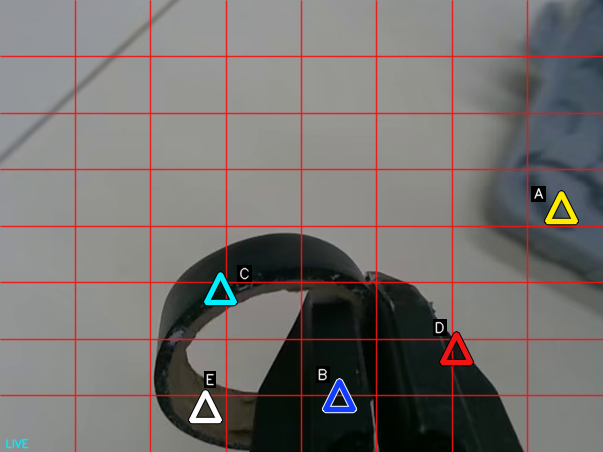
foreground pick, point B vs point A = point B
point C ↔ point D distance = 37 mm
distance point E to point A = 160 mm
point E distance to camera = 83 mm
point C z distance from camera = 69 mm
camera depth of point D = 69 mm
